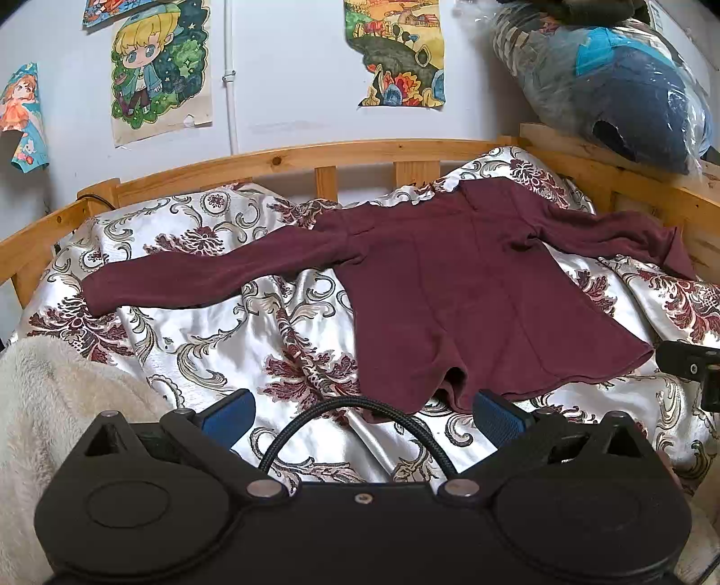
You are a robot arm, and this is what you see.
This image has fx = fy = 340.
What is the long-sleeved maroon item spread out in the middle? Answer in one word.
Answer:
Shirt
Estimate the distance between the camera and the point at (411,449). Give it in cm. Use a full sentence.
Answer:
The camera depth at the point at (411,449) is 25.1 centimetres.
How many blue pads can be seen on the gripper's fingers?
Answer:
There are two blue pads on the gripper's fingers.
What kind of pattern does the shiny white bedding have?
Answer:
It has a pattern of dark red floral motifs and curling scrolls.
